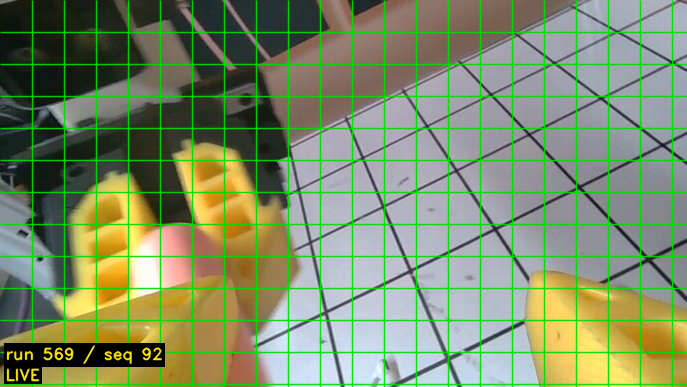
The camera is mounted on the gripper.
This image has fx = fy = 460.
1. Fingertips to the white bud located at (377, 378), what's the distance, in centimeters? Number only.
37.7
